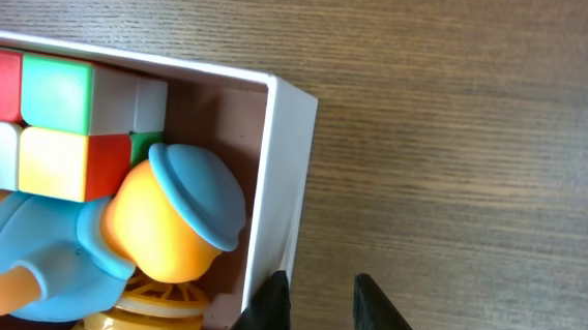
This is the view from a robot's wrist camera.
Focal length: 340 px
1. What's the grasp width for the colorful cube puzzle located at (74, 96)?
2.4 centimeters
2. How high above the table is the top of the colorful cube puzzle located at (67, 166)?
5.1 centimeters
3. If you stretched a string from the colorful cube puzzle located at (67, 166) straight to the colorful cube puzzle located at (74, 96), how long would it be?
2.5 centimeters
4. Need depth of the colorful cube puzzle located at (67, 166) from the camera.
11.8 centimeters
